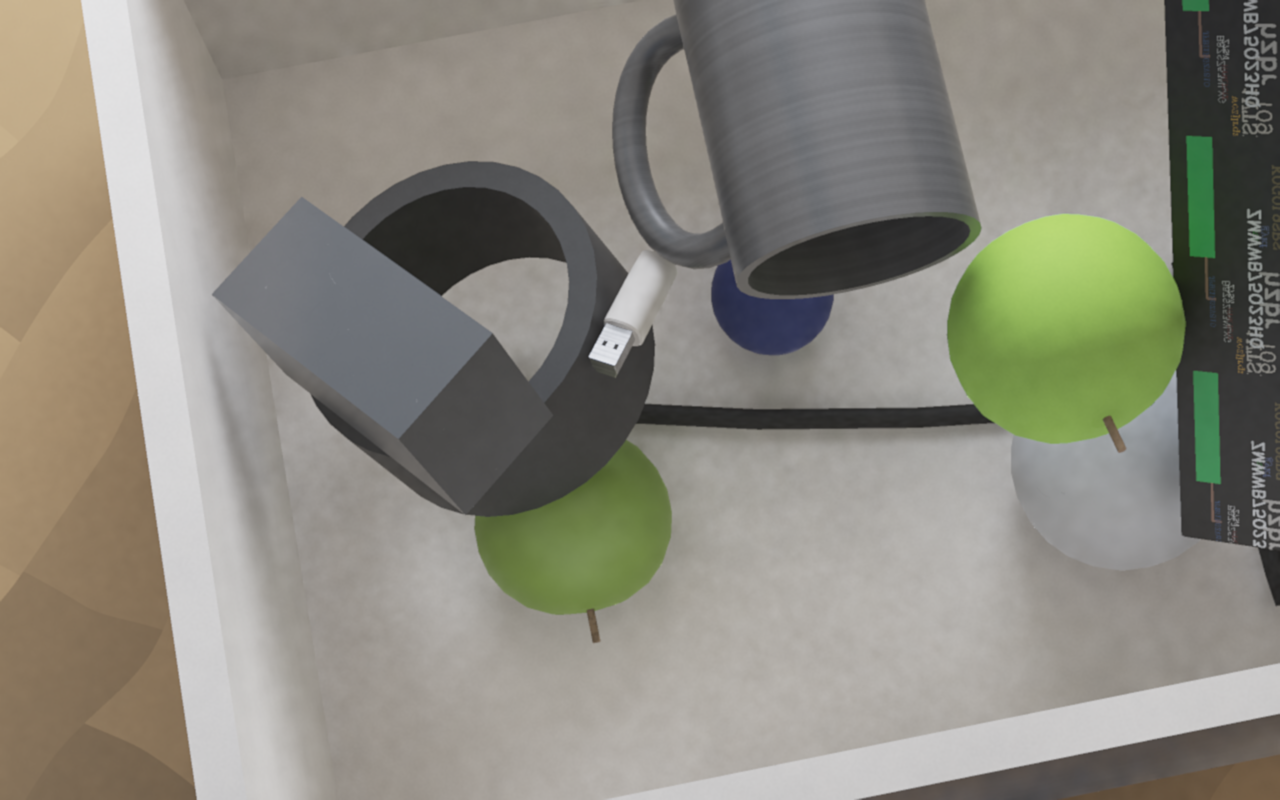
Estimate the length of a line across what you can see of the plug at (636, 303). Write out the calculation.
Real size ≈ 3.7 cm
Opposite edges: (601, 372), (661, 258)
Size in pixels = √((661 − 601)² + (372 − 258)²) = 129 px
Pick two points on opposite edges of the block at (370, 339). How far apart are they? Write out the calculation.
Real size ≈ 9.0 cm
Opposite edges: (254, 248), (518, 454)
Size in pixels = √((518 − 254)² + (454 − 248)²) = 335 px
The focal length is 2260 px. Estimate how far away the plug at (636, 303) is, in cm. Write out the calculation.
Distance from the camera = focal length × real size ÷ size in pixels = 2260 × 3.7 ÷ 129 = 64.8 cm
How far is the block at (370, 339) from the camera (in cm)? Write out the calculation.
Distance from the camera = focal length × real size ÷ size in pixels = 2260 × 9.0 ÷ 335 = 60.7 cm
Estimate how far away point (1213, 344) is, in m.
0.611
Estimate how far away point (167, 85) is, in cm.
63.2
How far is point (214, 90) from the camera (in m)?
0.736
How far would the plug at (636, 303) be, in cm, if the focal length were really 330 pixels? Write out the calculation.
Distance from the camera = focal length × real size ÷ size in pixels = 330 × 3.7 ÷ 129 = 9.5 cm
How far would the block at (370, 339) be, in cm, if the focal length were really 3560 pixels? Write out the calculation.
Distance from the camera = focal length × real size ÷ size in pixels = 3560 × 9.0 ÷ 335 = 95.6 cm
